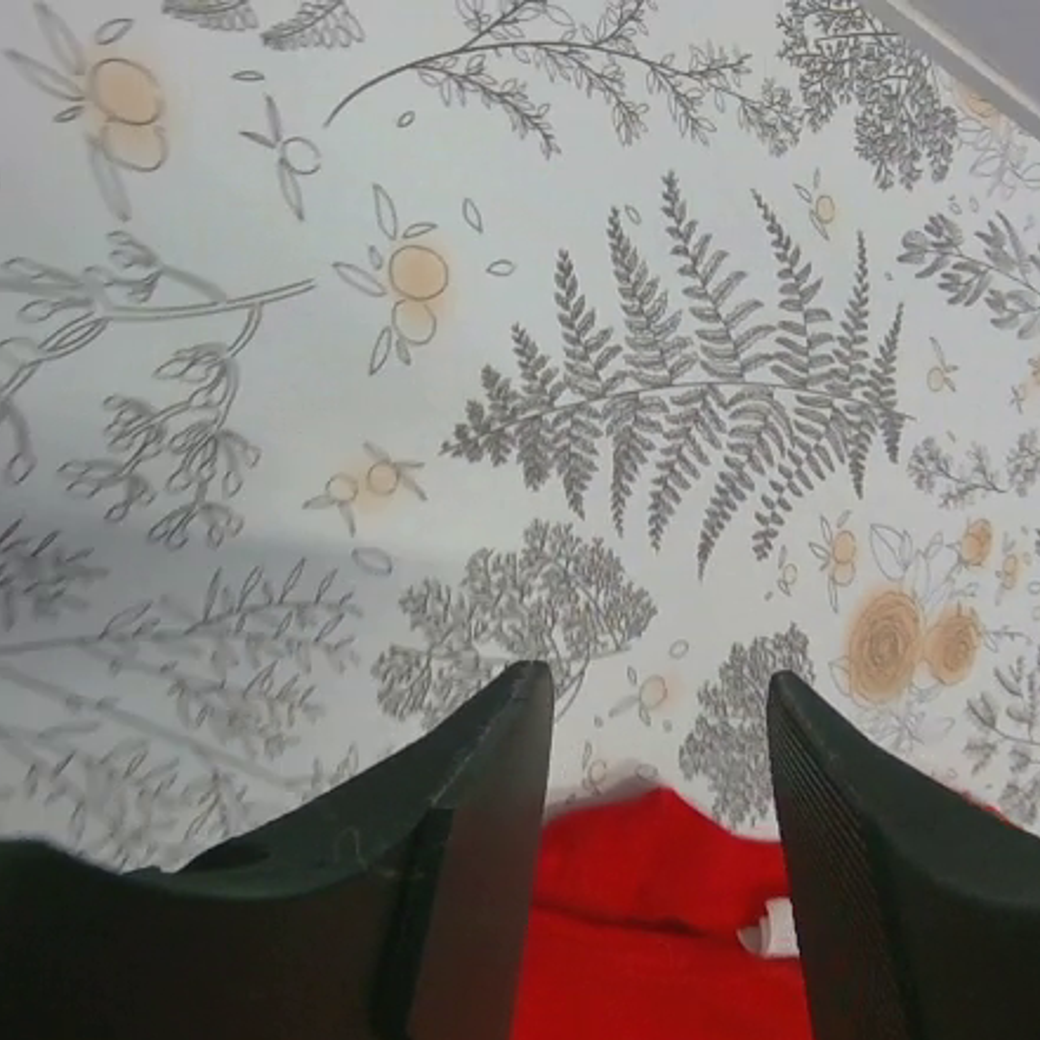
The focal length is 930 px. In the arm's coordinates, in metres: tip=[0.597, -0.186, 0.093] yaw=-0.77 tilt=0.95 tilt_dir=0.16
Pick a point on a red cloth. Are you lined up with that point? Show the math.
Red cloth: pixel (656, 1027)
Spot straight below the gripper: (436, 610)
Error right in the picture ≈ 0.062 m
Error up in the picture ≈ -0.130 m
Picture right, in the arm's axes = (cos(yaw), sin(yaw)) = (cos(-0.77), sin(-0.77)) = (0.718, -0.696)
Picture up, in the arm's axes = (-sin(yaw), cos(yaw)) = (0.696, 0.718)
Move = error right · picture right + error up · picture up = 0.062 · (0.718, -0.696) + (-0.130) · (0.696, 0.718) = (-0.046, -0.136) m
Goal = tip + move = (0.597, -0.186) + (-0.046, -0.136) = (0.551, -0.322) m
Length of the move = √((-0.046)² + (-0.136)²) = 0.144 m
Lined up (within 0.02 m)? 0.144 ≥ 0.02, so no
